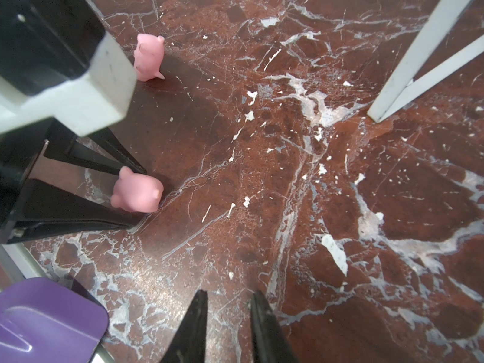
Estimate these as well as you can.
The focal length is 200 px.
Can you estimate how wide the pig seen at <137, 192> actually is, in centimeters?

It measures about 4.0 cm.

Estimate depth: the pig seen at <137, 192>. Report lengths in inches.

It's 6.6 in away.

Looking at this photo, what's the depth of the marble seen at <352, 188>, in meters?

The depth is 0.162 m.

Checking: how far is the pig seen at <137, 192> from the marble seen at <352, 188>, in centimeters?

roughly 17.3 cm

